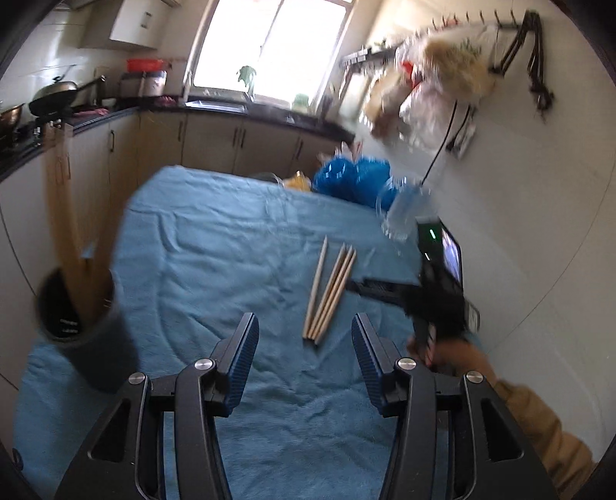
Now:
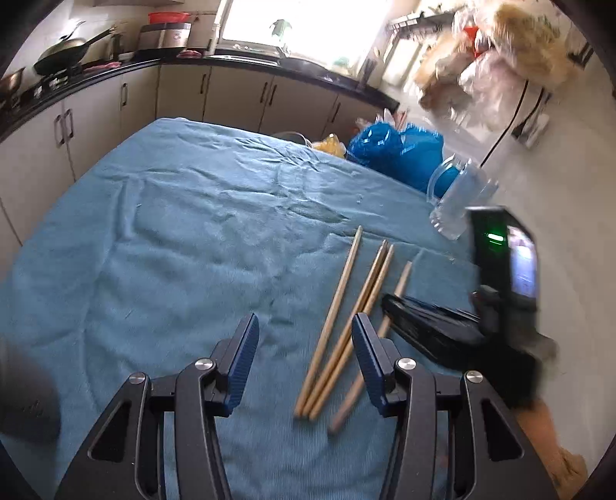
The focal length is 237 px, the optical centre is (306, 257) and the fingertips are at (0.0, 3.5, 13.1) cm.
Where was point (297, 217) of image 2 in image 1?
[284, 234]
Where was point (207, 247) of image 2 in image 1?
[232, 255]
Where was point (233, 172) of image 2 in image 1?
[235, 208]
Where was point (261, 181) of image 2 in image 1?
[255, 213]
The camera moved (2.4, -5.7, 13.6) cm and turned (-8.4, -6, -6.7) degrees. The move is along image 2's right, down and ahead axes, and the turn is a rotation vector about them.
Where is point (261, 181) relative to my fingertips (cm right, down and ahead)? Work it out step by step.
In image 1: (255, 213)
Lens distortion: small
Corrected for the turn = (255, 213) rotated by (8.4, 6, 6.7) degrees = (287, 172)
Shift in x = 287 - 261 = 26 px
Pixels from centre = 287 - 306 = -19 px
Depth = (focal length * move right - pixels from centre * move ahead) / shift = (237 * 2.4 - (-19) * 13.6) / 26 = (568.8 - (-258.4)) / 26 = 827.2 / 26 = 31.8 cm
Right of the camera: about -6.3 cm
Down from the camera: about -10.7 cm
From the fingertips = (right, down, depth) - fingertips = (-6.3, -10.7, 31.8) - (0.0, 3.5, 13.1) = (-6.3, -14.2, 18.7) cm
Would the fingertips close on that exact spot? no
